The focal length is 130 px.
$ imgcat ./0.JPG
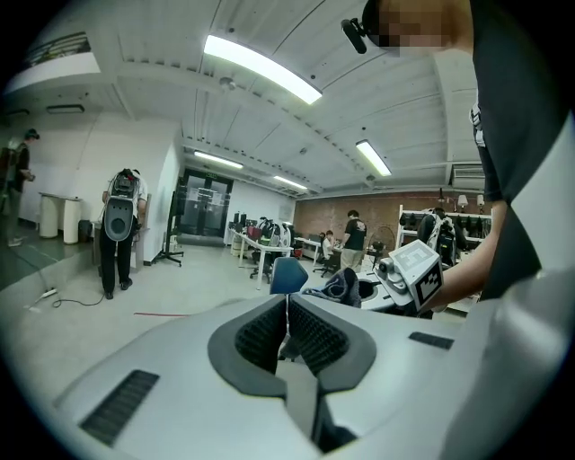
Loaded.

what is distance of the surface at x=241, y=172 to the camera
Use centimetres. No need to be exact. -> roughly 463cm
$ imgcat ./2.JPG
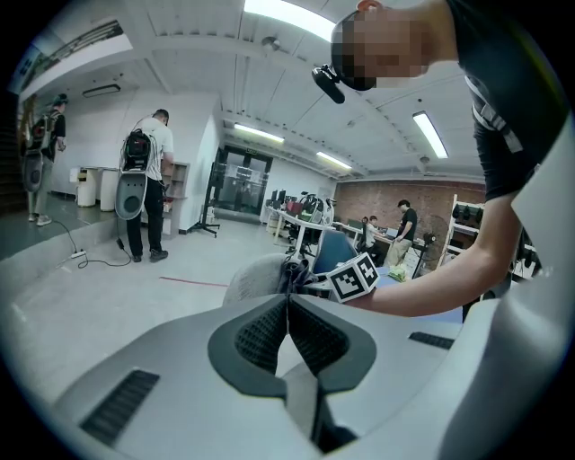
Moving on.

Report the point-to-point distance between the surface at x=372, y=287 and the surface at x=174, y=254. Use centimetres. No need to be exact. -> roughly 222cm
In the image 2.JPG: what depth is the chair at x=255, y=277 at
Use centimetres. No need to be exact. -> roughly 29cm
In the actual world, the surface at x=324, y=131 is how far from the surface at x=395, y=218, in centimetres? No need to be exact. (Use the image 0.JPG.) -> roughly 313cm
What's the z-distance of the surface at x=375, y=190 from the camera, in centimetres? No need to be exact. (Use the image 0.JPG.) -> roughly 384cm
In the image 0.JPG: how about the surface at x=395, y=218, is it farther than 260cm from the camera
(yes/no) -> yes
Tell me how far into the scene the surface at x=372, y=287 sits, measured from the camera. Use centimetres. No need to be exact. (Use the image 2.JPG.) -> roughly 23cm
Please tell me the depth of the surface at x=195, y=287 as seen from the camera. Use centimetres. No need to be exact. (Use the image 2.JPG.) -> roughly 117cm
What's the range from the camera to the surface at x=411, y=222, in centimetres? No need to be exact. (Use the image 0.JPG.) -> roughly 254cm
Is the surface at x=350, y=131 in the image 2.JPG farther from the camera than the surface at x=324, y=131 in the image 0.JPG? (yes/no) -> yes
